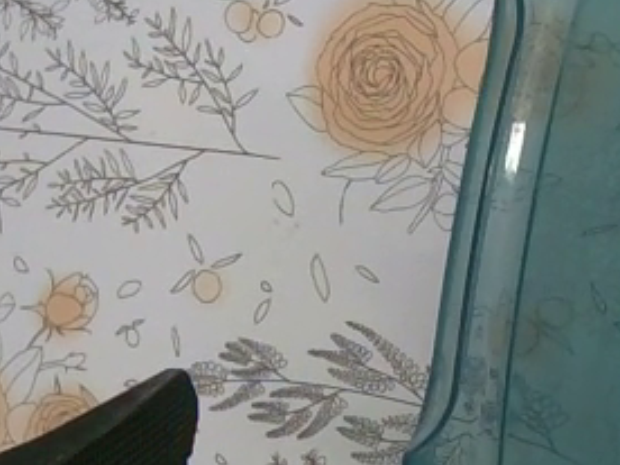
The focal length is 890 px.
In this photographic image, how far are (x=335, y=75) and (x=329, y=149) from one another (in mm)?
20

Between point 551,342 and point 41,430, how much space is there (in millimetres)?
156

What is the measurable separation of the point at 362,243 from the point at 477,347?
100 mm

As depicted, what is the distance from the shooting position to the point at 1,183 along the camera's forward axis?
0.290 m

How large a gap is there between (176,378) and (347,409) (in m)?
0.098

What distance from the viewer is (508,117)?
0.455 feet

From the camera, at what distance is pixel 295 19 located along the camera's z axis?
252 millimetres

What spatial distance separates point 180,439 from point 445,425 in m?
0.042

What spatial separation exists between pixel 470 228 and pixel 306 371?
4.22 inches

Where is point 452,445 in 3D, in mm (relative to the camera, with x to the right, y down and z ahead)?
(23, 34, 138)

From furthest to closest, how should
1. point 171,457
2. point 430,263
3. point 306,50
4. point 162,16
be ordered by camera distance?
1. point 162,16
2. point 306,50
3. point 430,263
4. point 171,457

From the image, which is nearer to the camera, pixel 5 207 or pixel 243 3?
pixel 243 3

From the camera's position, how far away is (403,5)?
0.782ft

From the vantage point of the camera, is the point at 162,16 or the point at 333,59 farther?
the point at 162,16

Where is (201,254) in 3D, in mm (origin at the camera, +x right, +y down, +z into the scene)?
(-30, 7, 258)

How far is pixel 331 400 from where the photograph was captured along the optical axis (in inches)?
9.33

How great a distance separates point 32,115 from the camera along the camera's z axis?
28.7 centimetres

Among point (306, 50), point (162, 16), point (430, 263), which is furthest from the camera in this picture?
point (162, 16)

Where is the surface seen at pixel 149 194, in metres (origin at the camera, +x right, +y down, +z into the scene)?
(-0.045, -0.011, 0.267)

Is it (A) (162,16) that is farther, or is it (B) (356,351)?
(A) (162,16)

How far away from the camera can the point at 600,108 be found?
0.698 feet

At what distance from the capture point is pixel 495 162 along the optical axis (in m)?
0.139

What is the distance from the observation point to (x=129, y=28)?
27.5cm
